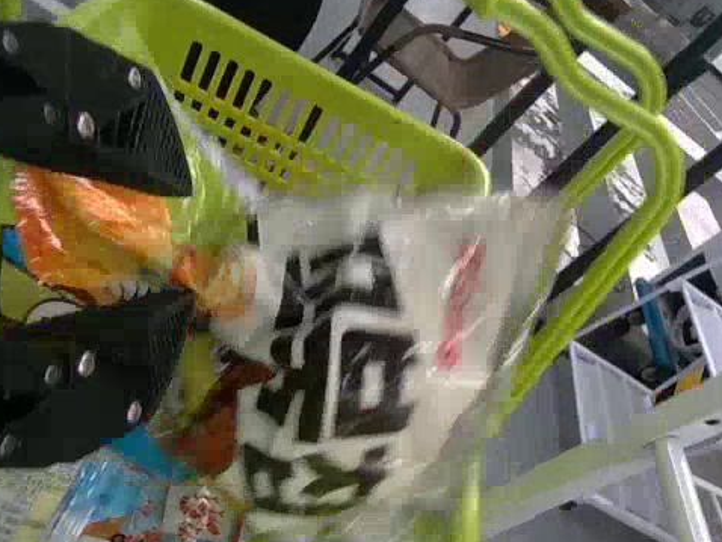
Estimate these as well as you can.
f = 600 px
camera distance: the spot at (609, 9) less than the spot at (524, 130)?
yes

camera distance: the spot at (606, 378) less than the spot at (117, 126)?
no

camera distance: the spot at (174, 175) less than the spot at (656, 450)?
yes

